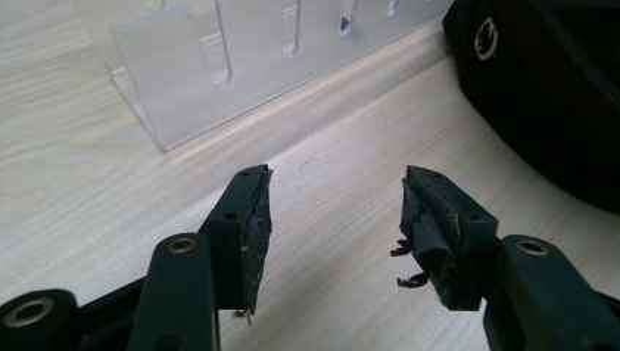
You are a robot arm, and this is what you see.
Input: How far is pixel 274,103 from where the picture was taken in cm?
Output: 18.3 cm
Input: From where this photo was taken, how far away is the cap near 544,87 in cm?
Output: 16.5 cm
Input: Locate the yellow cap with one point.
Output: The camera can't see the yellow cap from here.
